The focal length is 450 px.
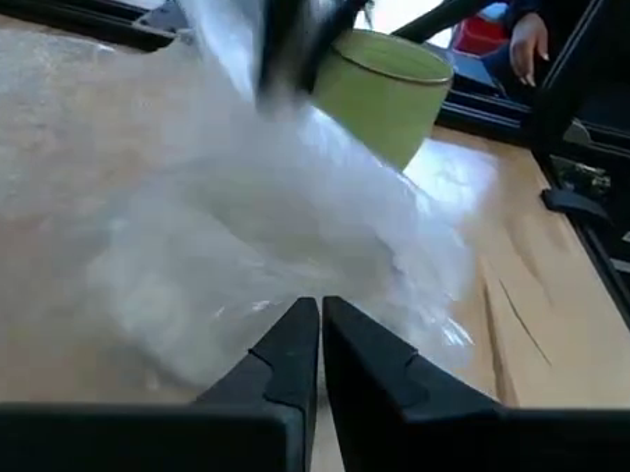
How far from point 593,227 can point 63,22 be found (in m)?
0.545

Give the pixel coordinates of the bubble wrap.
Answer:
(289, 287)

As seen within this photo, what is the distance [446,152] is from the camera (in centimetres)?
43.5

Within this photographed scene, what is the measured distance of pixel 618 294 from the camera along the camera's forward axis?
325 mm

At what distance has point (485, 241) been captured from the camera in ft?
1.115

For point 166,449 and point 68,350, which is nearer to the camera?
point 166,449

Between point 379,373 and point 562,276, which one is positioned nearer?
point 379,373

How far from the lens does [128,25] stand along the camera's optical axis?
17.80 inches

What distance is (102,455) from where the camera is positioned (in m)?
0.033

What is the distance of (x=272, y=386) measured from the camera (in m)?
0.062

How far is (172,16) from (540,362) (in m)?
0.475

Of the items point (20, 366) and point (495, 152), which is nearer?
point (20, 366)

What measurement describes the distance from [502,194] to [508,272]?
104 millimetres

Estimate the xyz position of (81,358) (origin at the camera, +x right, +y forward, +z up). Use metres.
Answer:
(-0.098, 0.181, -0.052)

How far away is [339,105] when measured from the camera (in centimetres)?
26.4

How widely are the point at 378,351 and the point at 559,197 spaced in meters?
0.382

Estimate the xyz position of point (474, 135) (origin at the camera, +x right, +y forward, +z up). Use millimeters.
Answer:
(162, 477, 103)

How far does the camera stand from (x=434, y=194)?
375mm
